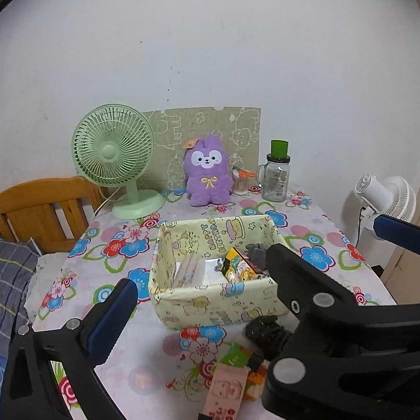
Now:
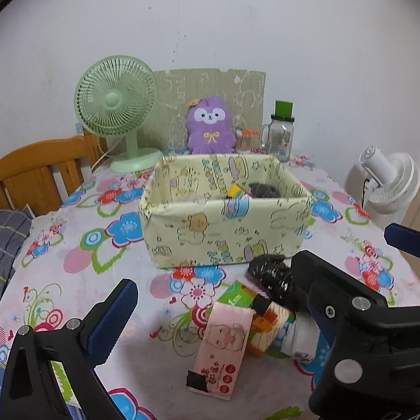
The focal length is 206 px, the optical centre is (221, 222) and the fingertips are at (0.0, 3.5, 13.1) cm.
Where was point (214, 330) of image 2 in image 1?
[217, 385]
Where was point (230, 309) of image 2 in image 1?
[230, 369]
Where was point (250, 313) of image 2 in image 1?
[246, 371]
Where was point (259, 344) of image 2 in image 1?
[253, 393]
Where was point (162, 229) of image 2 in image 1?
[170, 306]
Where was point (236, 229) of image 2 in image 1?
[234, 303]
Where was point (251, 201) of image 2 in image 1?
[246, 284]
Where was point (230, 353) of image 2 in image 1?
[230, 401]
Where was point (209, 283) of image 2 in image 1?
[212, 342]
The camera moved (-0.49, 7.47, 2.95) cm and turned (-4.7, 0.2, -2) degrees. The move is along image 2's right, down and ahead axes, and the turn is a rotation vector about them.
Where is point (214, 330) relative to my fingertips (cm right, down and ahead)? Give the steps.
In image 1: (217, 385)
Lens distortion: too large to triangulate
Depth by eye ≈ 16.7 cm
Right of the camera ≈ -0.7 cm
Down from the camera ≈ 9.8 cm
From the fingertips = (right, down, depth) - fingertips = (-0.7, 9.8, 16.7) - (0.0, 3.5, 13.1) = (-0.7, 6.3, 3.6) cm
Between the fingers? no
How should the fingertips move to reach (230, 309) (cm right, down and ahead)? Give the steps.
In image 1: (230, 369)
Lens distortion: too large to triangulate
Depth by eye ≈ 17.8 cm
Right of the camera ≈ 0.9 cm
Down from the camera ≈ 8.1 cm
From the fingertips = (right, down, depth) - fingertips = (0.9, 8.1, 17.8) - (0.0, 3.5, 13.1) = (0.9, 4.6, 4.7) cm
Between the fingers? no
